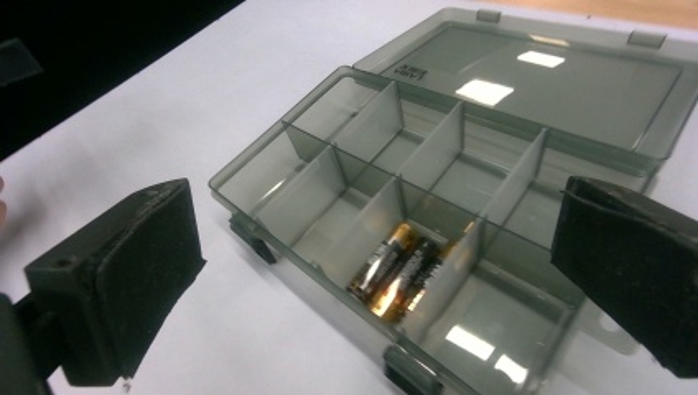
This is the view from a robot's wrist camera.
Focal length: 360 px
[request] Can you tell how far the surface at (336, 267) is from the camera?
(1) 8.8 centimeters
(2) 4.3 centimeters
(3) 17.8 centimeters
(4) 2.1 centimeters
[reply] (3)
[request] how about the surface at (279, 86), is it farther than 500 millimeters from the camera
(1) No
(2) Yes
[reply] (1)
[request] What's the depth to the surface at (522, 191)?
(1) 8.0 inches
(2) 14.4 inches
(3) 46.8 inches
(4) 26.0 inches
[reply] (1)
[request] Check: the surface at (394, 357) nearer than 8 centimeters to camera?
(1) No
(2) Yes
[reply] (1)
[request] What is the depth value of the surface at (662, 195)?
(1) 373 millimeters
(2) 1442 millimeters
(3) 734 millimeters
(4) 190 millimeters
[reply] (4)
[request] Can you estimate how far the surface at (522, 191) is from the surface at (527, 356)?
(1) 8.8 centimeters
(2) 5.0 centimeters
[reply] (1)
